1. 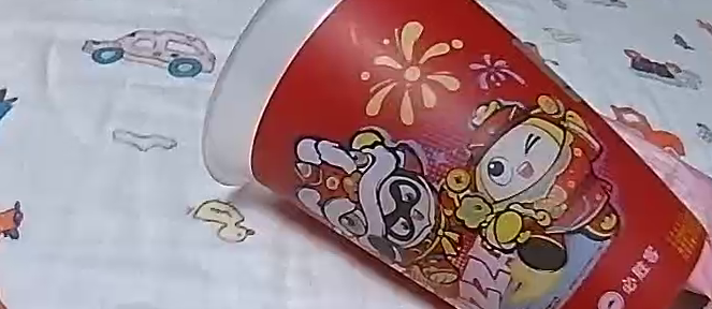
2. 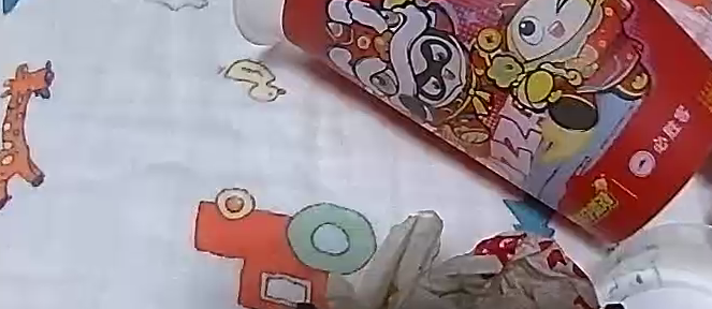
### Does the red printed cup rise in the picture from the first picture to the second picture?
yes

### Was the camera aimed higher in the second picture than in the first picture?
no

